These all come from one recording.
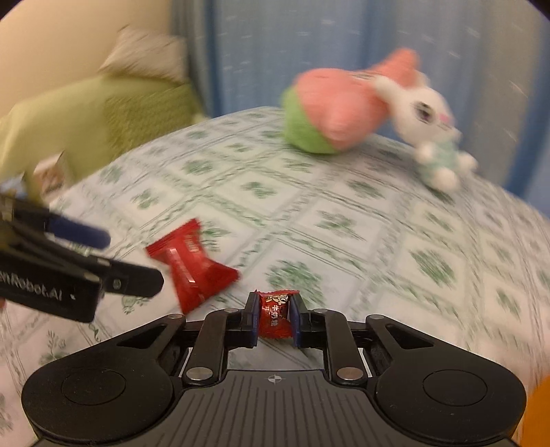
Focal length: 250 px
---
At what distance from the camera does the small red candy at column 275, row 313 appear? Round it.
Roughly 13 centimeters.

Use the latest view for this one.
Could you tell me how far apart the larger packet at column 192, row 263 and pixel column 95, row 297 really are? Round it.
Roughly 9 centimeters.

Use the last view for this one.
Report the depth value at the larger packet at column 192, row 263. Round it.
Roughly 18 centimeters.

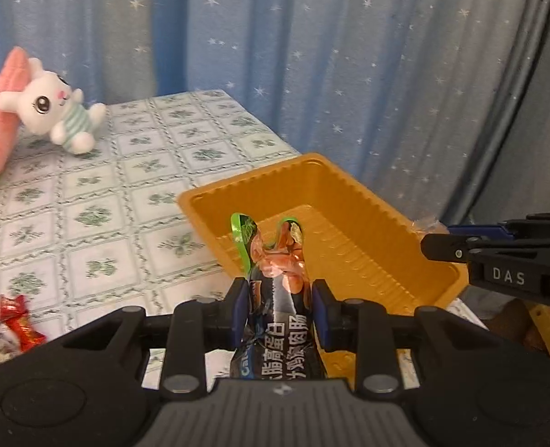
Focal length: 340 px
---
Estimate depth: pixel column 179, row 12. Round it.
Roughly 68 centimeters.

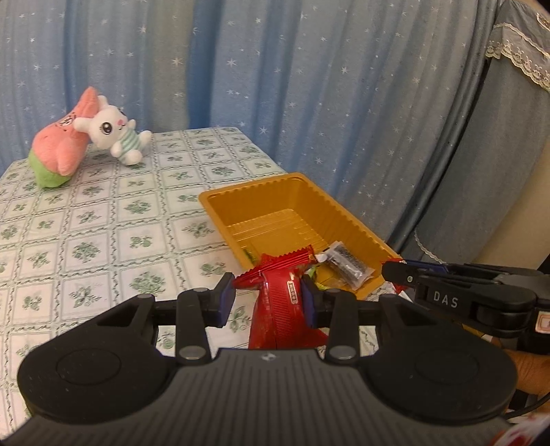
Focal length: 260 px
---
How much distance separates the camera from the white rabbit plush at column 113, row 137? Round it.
Roughly 48 centimeters.

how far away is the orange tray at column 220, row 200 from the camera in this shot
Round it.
Roughly 42 centimeters.

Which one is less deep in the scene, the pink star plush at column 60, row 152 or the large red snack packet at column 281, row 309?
The large red snack packet.

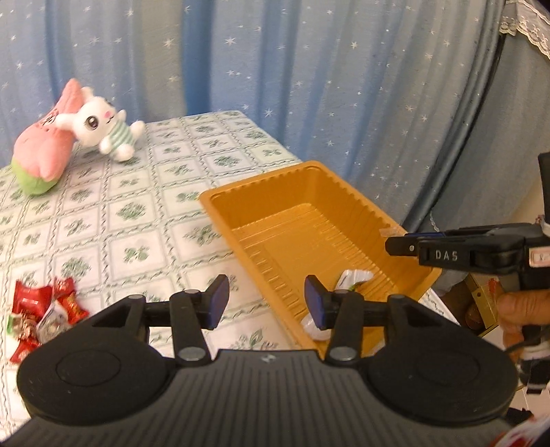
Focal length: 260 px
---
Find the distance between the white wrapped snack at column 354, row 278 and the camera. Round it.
Roughly 31 centimeters.

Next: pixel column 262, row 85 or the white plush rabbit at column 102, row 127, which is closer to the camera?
The white plush rabbit at column 102, row 127.

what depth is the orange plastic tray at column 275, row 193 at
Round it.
Roughly 40 centimeters.

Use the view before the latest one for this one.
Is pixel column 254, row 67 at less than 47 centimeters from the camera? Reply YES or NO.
NO.

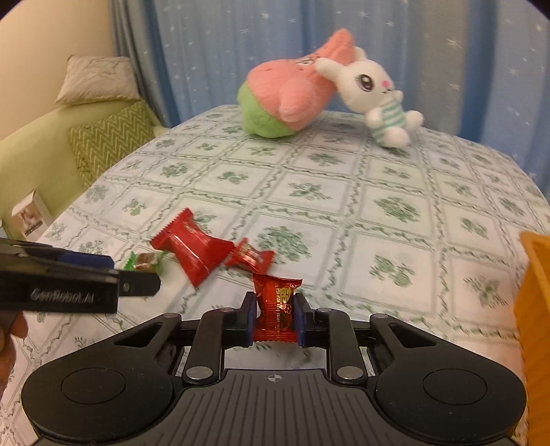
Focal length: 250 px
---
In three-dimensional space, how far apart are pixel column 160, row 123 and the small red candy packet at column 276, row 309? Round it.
Roughly 134 centimeters.

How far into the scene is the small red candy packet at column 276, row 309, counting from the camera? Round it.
Roughly 13 centimeters.

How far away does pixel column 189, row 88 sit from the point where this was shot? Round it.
Roughly 100 centimeters.

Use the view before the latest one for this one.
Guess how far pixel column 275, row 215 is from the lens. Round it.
Roughly 41 centimeters.

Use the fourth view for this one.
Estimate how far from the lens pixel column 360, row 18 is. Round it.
Roughly 58 centimeters.

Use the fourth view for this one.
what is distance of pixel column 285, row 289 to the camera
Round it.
Roughly 32 centimeters.

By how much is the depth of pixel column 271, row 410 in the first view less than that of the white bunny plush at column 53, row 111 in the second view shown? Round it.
39 centimeters.

